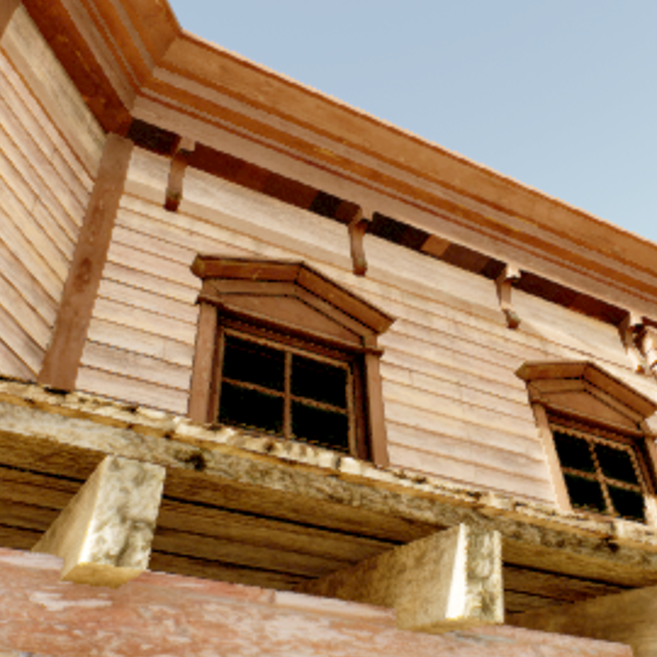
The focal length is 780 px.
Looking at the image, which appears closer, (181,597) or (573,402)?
(181,597)

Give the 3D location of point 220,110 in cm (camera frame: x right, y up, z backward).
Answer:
(-75, 157, -569)

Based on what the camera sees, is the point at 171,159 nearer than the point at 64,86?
No

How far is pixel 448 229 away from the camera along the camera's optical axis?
631 cm

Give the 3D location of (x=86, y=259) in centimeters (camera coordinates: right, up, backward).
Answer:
(-136, 40, -461)

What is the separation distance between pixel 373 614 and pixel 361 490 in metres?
0.33

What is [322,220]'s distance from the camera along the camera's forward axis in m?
5.98

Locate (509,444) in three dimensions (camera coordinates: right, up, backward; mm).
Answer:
(1278, -799, -5312)

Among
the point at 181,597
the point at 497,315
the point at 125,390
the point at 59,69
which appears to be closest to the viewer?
the point at 181,597

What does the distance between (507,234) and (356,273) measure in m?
1.66

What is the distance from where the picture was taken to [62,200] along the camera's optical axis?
15.3ft

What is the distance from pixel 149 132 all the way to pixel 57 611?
448 centimetres

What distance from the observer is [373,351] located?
520cm

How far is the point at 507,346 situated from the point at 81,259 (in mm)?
3206

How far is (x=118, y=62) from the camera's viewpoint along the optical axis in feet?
17.5

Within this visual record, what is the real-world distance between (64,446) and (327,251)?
4.44 meters

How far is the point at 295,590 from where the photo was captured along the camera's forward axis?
224 cm

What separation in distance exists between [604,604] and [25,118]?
394 cm

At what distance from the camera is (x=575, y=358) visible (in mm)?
6373

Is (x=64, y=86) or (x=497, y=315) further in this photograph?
(x=497, y=315)

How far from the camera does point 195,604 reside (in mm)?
1534

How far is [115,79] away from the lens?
5251 millimetres

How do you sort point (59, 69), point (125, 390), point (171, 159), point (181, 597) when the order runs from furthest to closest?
point (171, 159) → point (59, 69) → point (125, 390) → point (181, 597)
